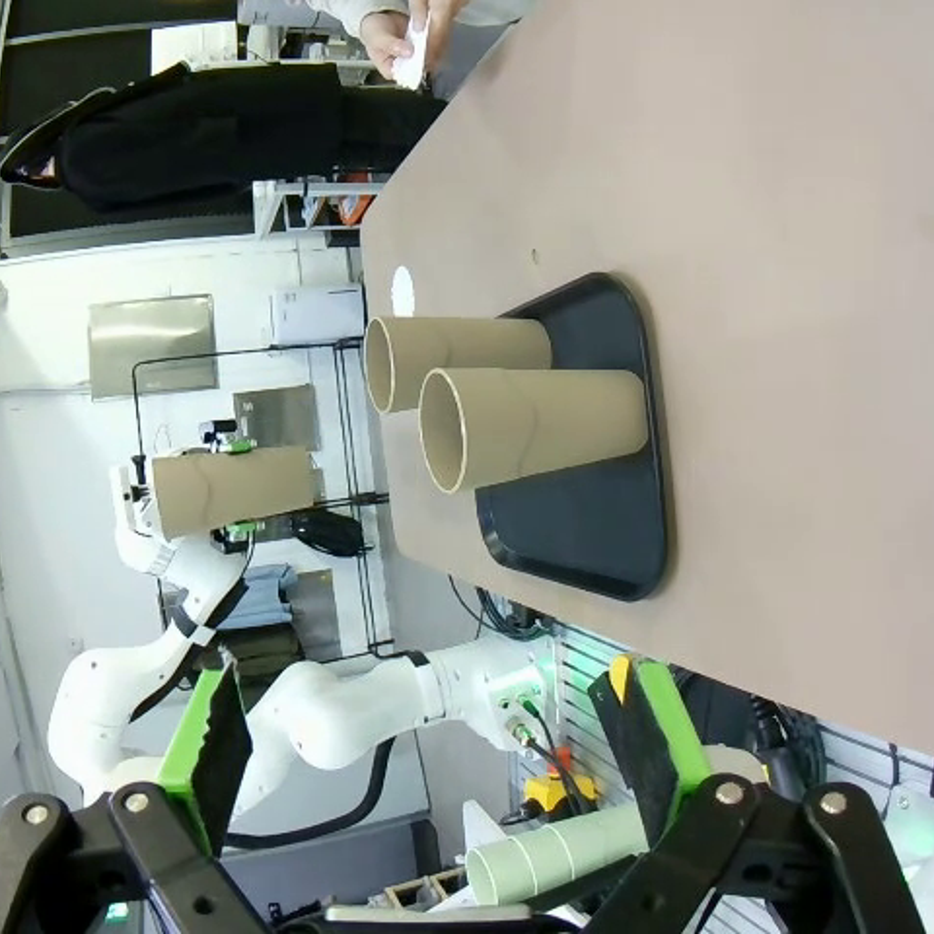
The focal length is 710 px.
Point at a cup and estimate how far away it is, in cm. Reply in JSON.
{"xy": [403, 349], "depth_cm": 57.0}
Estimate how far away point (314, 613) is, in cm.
440.9
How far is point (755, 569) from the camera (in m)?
0.421
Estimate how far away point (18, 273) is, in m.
3.822
